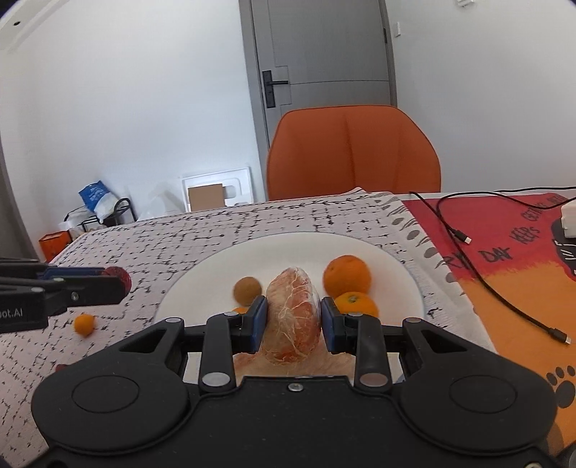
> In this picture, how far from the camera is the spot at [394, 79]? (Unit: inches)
Around 53.1 in.
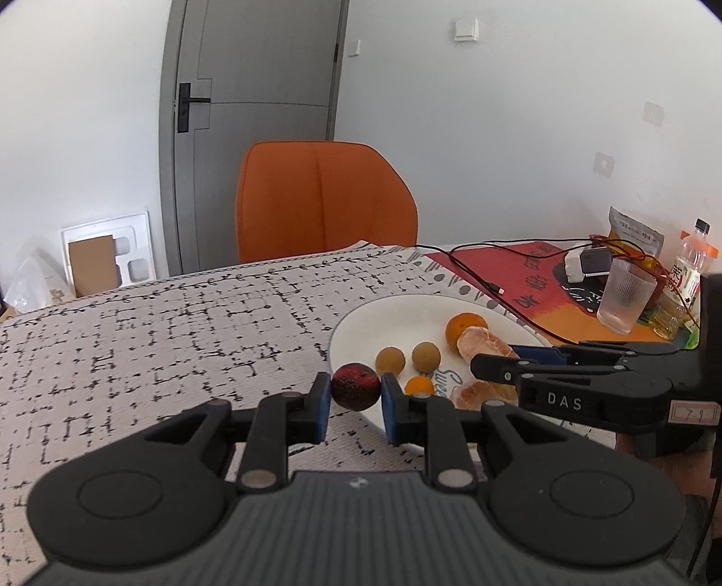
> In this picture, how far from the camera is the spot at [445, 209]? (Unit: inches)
Around 43.5 in.
